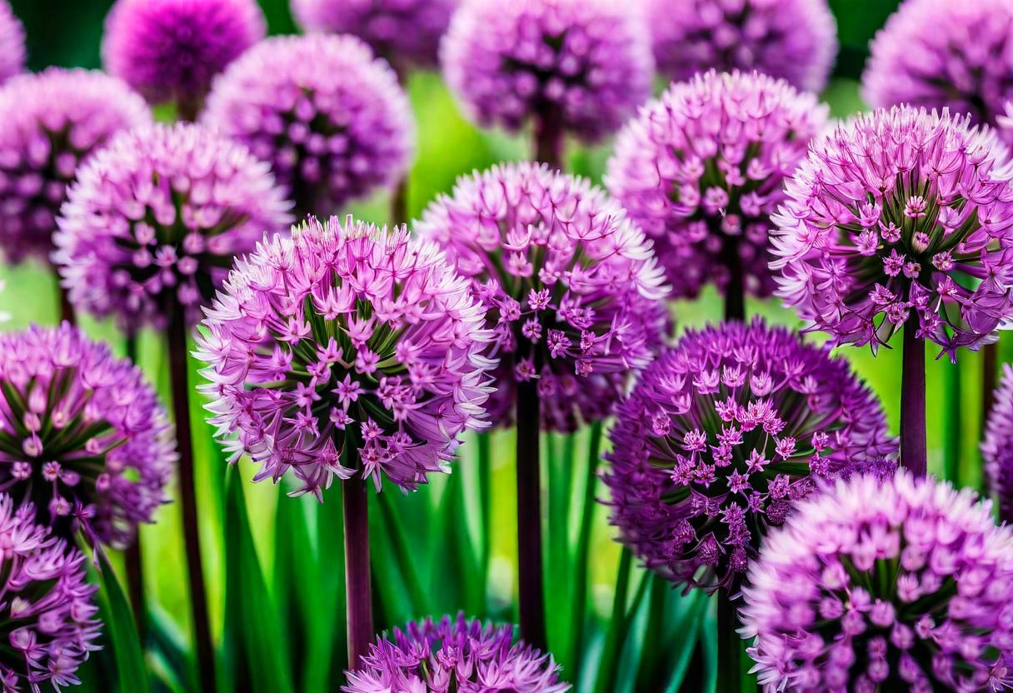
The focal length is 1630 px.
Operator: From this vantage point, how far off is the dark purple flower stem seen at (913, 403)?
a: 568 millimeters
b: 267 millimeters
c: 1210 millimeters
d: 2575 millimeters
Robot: a
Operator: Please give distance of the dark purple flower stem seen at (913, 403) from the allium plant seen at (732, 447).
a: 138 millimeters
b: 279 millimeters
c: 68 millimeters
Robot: c
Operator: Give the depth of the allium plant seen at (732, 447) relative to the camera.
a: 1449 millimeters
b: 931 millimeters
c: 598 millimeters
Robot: c
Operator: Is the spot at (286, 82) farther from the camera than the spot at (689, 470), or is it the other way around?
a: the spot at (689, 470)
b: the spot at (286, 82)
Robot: b
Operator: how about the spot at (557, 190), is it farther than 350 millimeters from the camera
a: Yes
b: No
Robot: a
